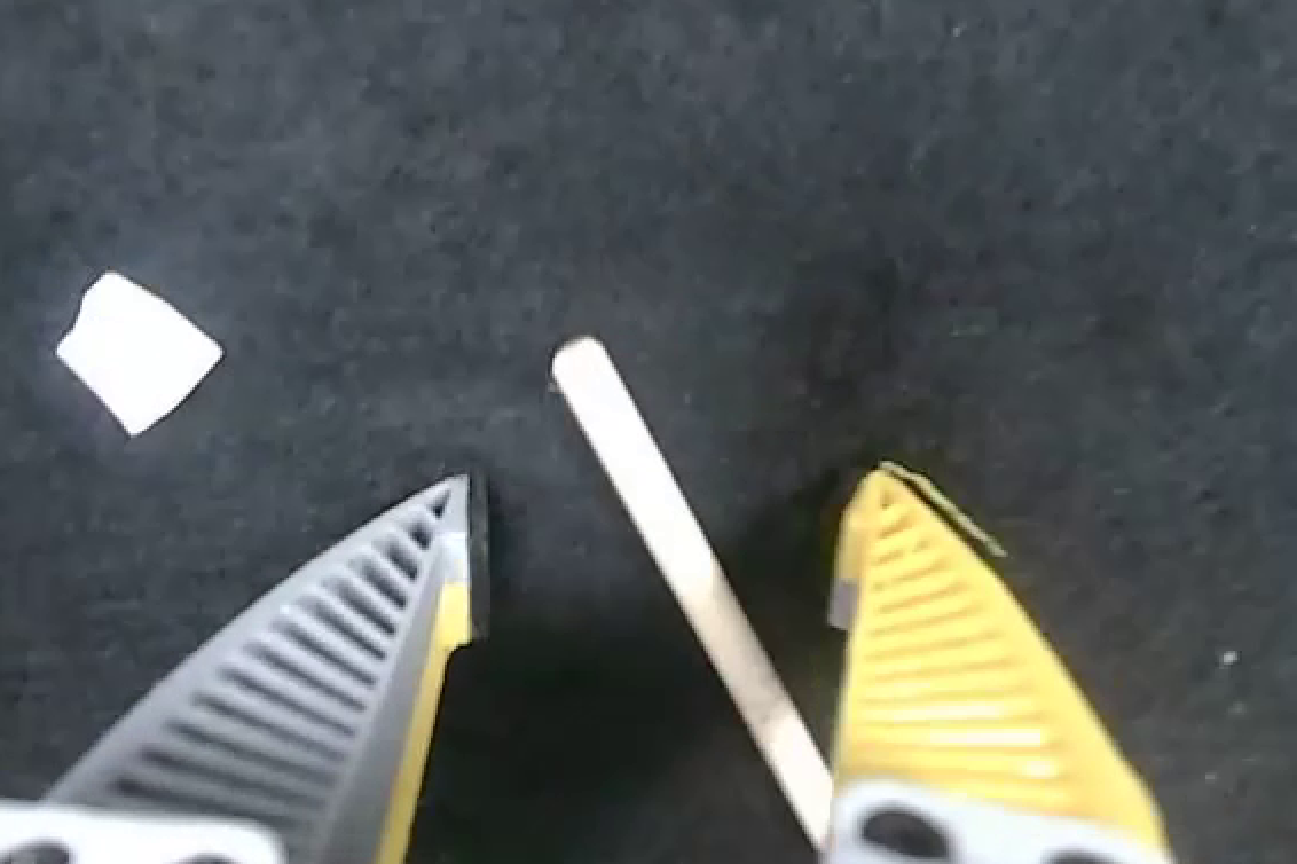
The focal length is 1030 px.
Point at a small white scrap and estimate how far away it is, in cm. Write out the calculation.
Location: (140, 356)
Endpoints: (82, 299), (183, 399)
Size in the image = sqrt((183 - 82)**2 + (399 - 299)**2) = 142 px
Real size ~ 1.5 cm
Depth = focal length * real size / size in the image = 1030 * 1.5 / 142 = 10.9 cm
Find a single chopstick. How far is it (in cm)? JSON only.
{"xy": [684, 567], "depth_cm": 12.1}
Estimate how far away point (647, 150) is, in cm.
10.8
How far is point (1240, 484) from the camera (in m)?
0.12
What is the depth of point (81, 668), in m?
0.12
